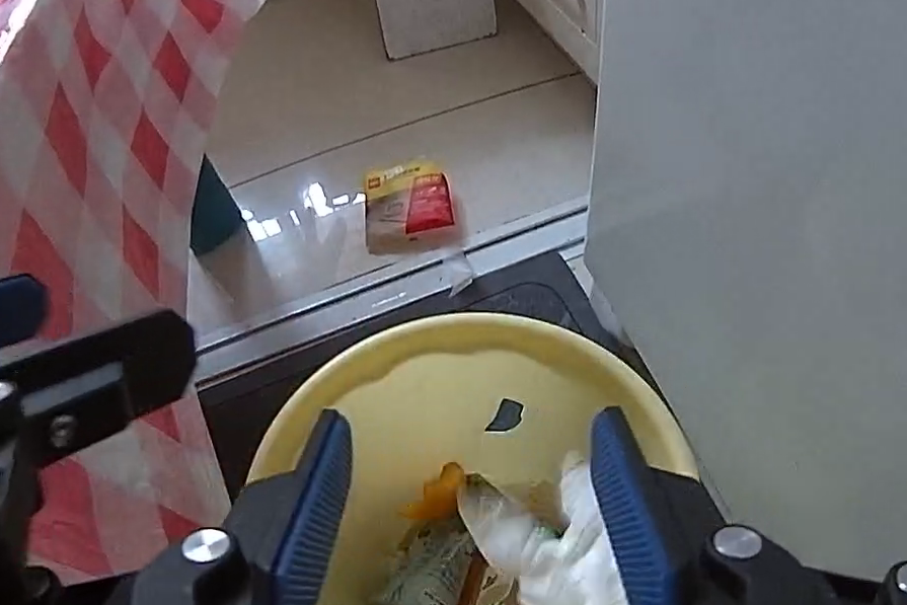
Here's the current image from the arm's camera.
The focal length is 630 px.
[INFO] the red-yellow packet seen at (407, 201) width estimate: 10.2 centimeters
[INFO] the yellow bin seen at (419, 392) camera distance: 36.7 centimeters
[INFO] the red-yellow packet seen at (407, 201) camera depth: 70.6 centimeters
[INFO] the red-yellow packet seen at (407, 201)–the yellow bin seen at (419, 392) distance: 37.4 centimeters
